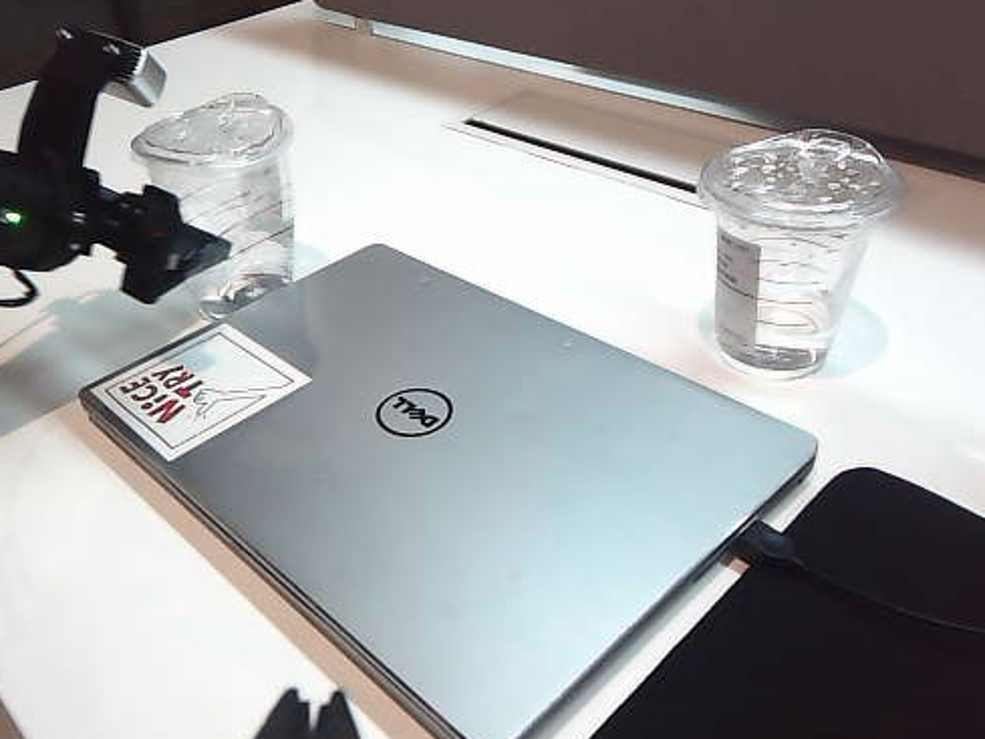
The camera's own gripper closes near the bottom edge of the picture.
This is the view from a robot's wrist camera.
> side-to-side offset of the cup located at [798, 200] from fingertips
19.3 centimeters right
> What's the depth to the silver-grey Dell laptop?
43.2 centimeters
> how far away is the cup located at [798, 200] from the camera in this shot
44.6 centimeters
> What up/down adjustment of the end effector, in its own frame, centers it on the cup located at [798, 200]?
8.0 centimeters down
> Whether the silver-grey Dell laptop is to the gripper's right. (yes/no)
yes
